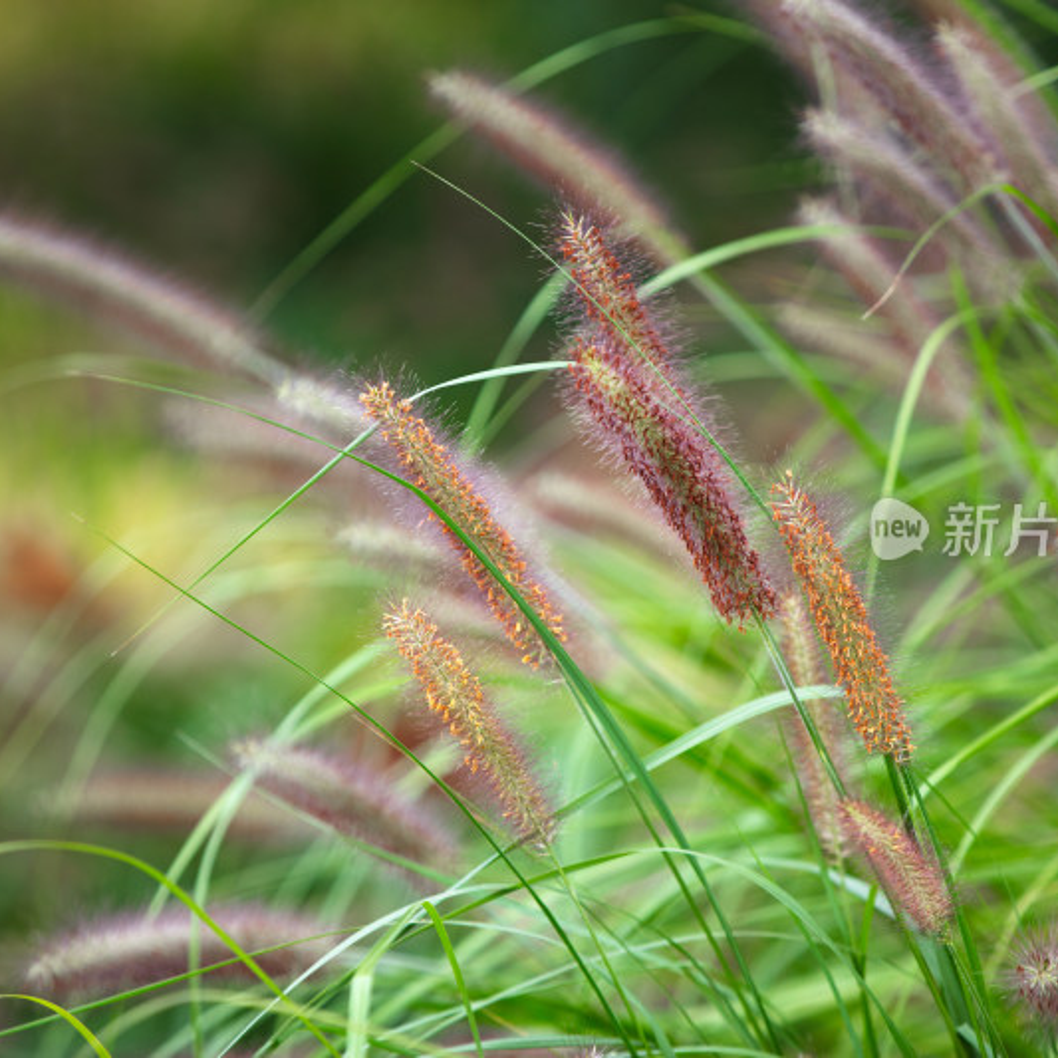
Checking: how far is the grass plume near (467, 519) from my camera right now? 63.7 centimeters
I'm curious how long the grass plume near (467, 519) is. 8.9 centimeters
